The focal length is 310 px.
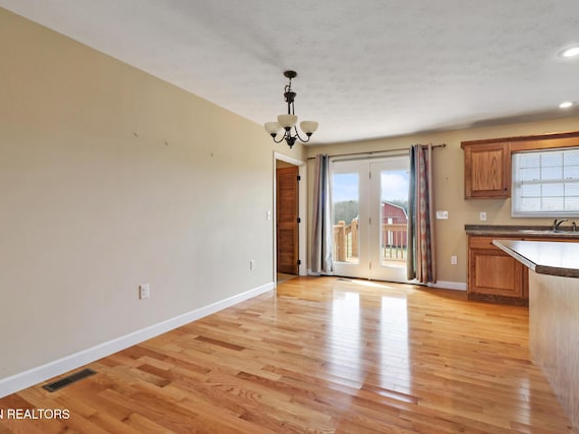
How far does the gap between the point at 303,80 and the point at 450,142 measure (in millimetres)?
2796

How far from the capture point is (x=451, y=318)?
10.6 ft

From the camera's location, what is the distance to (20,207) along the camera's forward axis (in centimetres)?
207

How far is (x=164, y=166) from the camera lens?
3000 millimetres

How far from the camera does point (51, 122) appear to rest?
7.23 feet

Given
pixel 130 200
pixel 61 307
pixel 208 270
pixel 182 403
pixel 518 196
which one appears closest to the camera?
pixel 182 403

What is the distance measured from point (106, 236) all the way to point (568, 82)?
14.4ft

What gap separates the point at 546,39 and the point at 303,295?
11.8 feet

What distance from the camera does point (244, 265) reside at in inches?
162

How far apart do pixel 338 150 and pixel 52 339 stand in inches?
178

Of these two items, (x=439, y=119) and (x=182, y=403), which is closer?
(x=182, y=403)

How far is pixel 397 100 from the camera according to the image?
335cm

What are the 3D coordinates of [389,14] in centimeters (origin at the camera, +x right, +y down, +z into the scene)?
(63, -127, 192)

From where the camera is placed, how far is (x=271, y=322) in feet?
10.6

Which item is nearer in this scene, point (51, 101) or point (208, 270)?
point (51, 101)

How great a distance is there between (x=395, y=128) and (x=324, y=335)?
124 inches

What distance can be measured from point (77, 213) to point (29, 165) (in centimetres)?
43

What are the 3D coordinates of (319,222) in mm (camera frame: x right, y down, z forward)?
(533, 91, 5426)

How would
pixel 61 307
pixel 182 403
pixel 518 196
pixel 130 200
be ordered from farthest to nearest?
pixel 518 196, pixel 130 200, pixel 61 307, pixel 182 403

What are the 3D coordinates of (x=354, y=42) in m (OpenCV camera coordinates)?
(0.48, -1.28, 2.23)

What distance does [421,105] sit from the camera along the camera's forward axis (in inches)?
138

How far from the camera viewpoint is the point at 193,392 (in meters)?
1.99

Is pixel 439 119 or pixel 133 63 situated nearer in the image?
pixel 133 63
